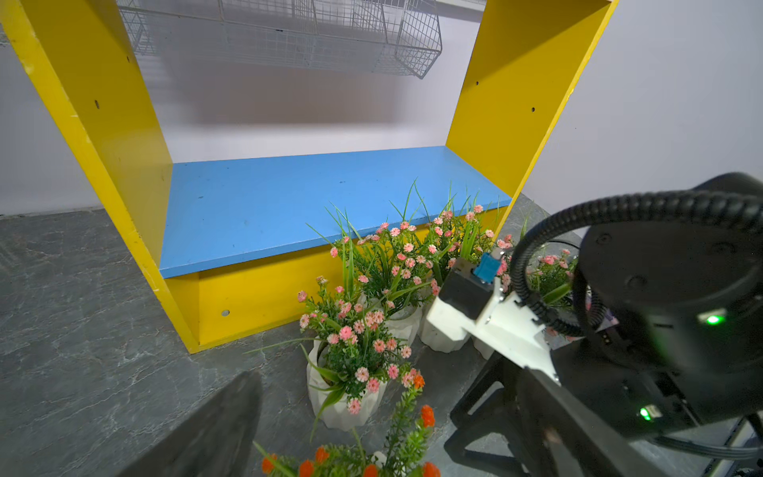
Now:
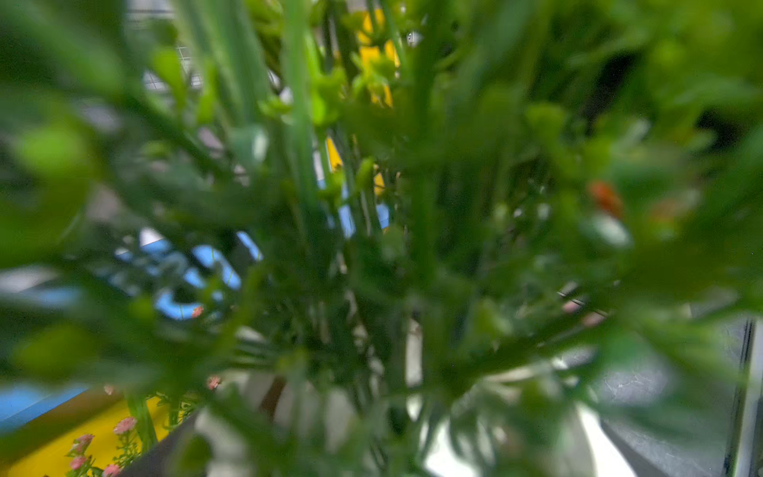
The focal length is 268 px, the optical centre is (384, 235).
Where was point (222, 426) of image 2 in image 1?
moved
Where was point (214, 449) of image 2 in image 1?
moved
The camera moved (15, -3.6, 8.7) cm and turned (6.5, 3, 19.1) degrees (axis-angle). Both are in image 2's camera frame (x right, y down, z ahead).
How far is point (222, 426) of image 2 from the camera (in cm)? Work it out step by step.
In image 1: it moved, so can't triangulate
Depth ≈ 7.3 cm
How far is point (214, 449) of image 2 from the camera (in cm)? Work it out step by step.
In image 1: it moved, so can't triangulate
Depth ≈ 7.2 cm
